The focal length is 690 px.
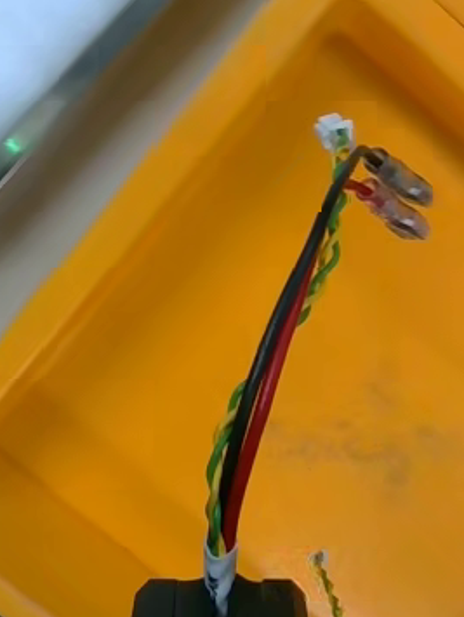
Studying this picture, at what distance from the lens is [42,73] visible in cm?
29.7

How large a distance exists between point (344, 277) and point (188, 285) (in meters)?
0.073

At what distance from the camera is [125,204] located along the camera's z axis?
0.250 meters

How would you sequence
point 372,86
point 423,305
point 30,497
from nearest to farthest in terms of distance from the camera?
point 372,86 → point 423,305 → point 30,497

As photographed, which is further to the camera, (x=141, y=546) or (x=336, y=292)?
(x=141, y=546)

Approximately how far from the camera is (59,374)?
34.2 cm

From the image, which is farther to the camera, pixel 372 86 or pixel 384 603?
pixel 384 603

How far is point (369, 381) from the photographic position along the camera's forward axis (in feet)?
1.084

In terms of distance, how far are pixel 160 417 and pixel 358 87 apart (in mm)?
183

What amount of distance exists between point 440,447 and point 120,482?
0.528 feet

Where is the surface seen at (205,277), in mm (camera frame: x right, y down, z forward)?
(-12, -15, 322)

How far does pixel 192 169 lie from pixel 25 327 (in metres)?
0.090

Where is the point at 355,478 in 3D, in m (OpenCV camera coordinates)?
(0.061, 0.084, 0.346)

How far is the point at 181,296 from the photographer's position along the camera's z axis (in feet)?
1.069

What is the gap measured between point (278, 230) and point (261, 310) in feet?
0.128

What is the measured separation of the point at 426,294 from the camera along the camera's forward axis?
1.036 ft

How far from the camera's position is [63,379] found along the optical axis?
1.125 ft

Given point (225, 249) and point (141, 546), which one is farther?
point (141, 546)

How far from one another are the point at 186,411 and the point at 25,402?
82 millimetres

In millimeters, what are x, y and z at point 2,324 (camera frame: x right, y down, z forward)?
(-115, 7, 343)

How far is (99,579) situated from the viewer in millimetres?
340

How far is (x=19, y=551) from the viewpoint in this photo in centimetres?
31.9

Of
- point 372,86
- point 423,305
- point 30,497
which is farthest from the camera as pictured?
point 30,497
